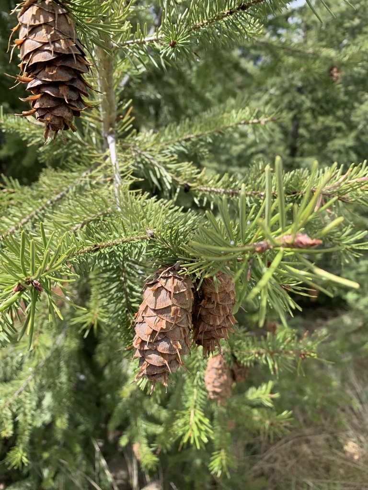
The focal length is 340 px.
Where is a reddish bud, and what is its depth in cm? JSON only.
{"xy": [299, 241], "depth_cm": 12.7}
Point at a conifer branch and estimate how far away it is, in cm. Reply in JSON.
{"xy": [109, 108], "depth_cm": 27.8}
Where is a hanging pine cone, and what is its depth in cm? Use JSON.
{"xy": [163, 325], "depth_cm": 17.0}
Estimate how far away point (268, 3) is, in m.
0.197
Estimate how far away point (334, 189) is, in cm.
21.4
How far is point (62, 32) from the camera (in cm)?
16.4
